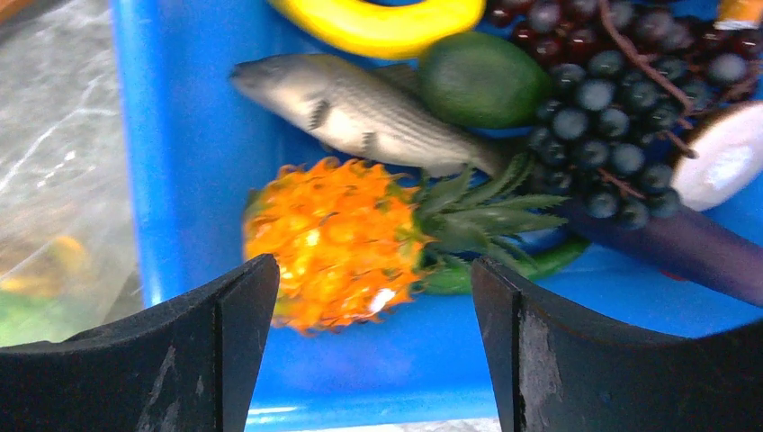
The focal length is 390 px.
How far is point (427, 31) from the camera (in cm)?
24.7
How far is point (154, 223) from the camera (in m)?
0.170
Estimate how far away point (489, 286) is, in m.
0.119
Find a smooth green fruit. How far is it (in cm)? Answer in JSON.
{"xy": [486, 85], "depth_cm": 23.4}
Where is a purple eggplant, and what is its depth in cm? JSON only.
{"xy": [682, 243], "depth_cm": 22.9}
